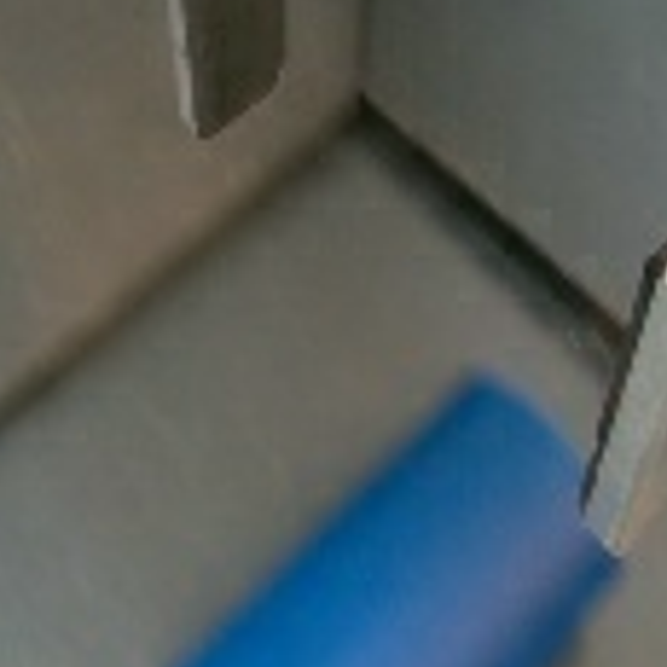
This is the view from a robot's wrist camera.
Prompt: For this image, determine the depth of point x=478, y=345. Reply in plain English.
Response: The z-distance from the camera to point x=478, y=345 is 26.4 cm.

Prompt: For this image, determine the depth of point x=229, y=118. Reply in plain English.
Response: The z-distance from the camera to point x=229, y=118 is 16.5 cm.

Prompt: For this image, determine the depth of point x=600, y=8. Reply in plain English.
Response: The z-distance from the camera to point x=600, y=8 is 26.6 cm.

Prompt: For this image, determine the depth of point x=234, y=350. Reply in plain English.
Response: The z-distance from the camera to point x=234, y=350 is 26.0 cm.

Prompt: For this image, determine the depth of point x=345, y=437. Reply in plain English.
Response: The z-distance from the camera to point x=345, y=437 is 24.6 cm.

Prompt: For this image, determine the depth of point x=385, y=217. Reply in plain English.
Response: The z-distance from the camera to point x=385, y=217 is 28.9 cm.

